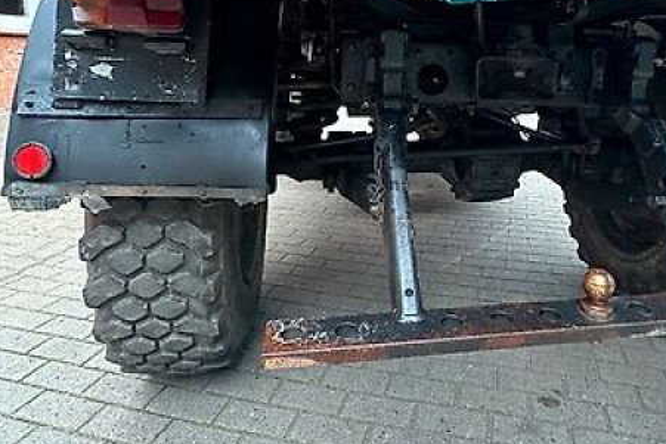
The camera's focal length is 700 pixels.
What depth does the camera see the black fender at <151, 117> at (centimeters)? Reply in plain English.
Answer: Close to 123 cm.
